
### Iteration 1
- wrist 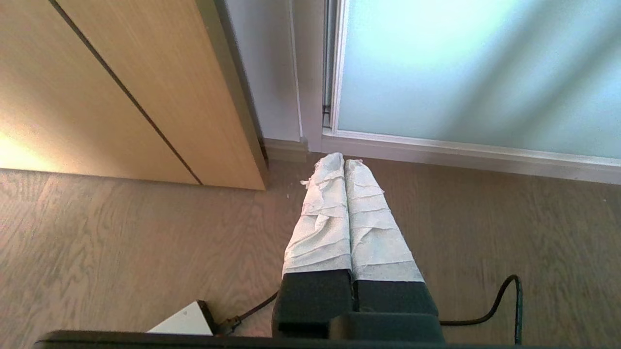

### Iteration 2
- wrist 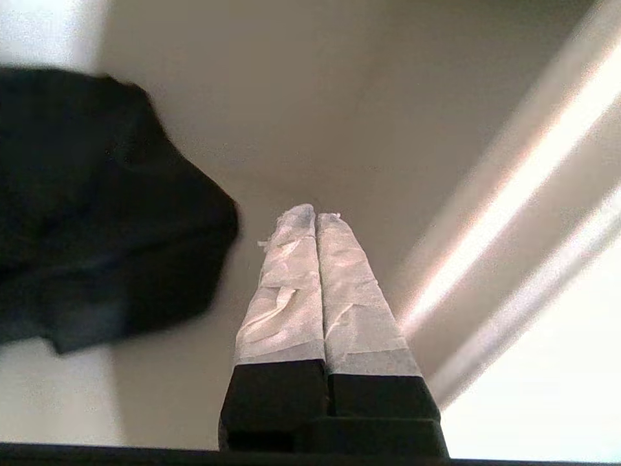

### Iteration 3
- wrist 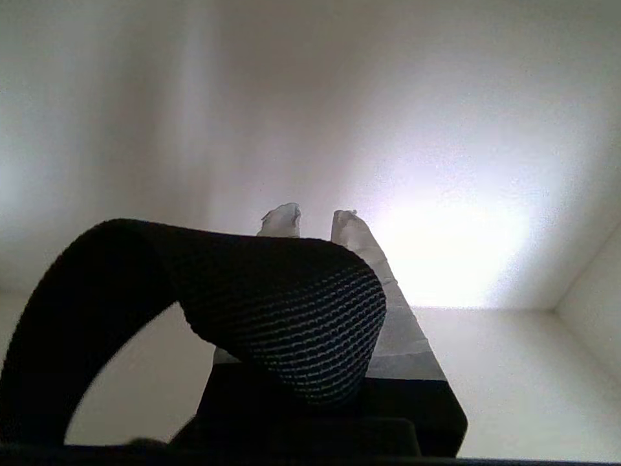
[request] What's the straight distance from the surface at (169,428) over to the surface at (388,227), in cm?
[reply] 33.9 centimetres
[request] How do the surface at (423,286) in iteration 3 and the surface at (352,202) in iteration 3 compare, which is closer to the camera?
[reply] the surface at (352,202) in iteration 3
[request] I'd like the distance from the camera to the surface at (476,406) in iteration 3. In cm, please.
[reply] 49.7 centimetres
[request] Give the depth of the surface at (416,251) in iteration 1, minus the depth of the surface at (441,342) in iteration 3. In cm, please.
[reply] 8.7 centimetres
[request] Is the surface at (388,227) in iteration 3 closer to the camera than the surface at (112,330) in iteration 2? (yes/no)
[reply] no
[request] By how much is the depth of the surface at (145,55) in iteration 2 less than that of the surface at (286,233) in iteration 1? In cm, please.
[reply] 11.0 centimetres
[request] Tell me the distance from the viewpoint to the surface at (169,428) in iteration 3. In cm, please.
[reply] 36.1 centimetres
